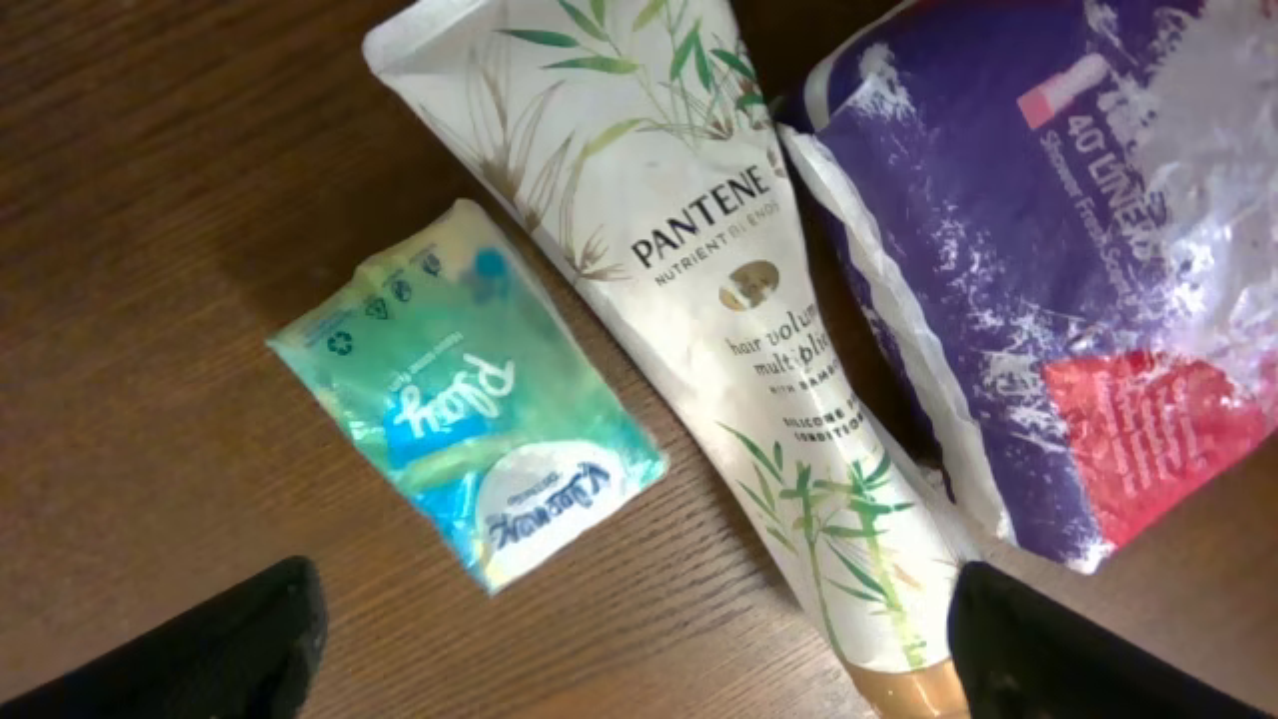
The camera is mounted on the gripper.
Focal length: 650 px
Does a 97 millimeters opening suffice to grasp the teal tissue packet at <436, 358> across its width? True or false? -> True.
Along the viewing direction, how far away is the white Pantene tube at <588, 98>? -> 133 millimeters, roughly.
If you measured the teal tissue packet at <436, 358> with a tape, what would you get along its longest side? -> 75 millimeters or so.
